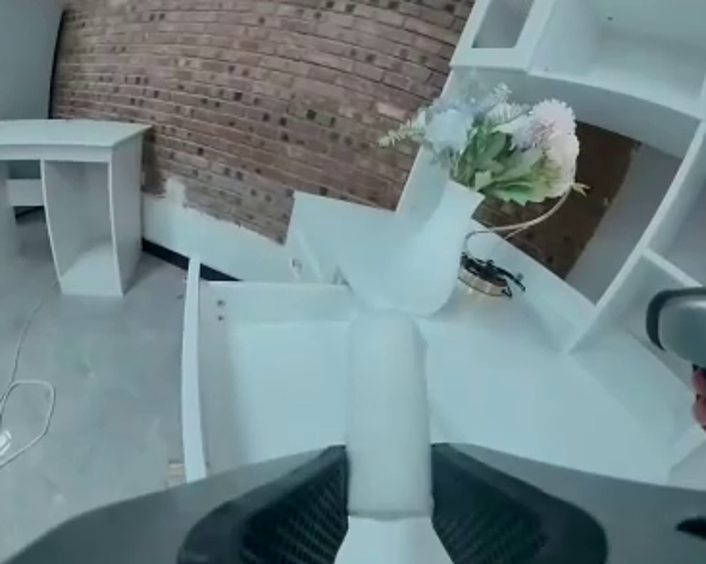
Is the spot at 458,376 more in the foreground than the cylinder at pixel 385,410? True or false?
False.
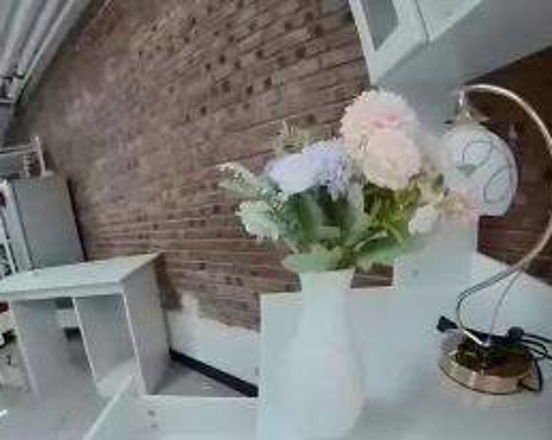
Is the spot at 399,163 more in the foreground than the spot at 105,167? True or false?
True.
